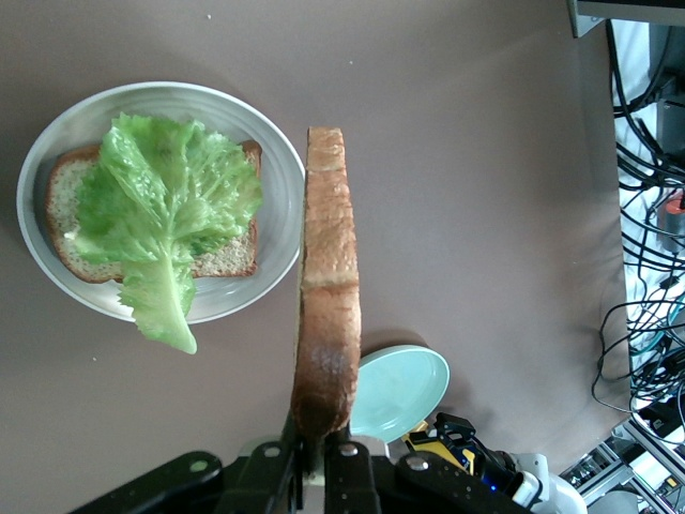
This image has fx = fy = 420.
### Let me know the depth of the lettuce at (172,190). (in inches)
10.8in.

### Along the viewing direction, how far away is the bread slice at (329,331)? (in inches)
4.5in.

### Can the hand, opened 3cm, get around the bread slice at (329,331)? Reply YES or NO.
YES.

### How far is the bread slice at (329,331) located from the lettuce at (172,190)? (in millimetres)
206mm.

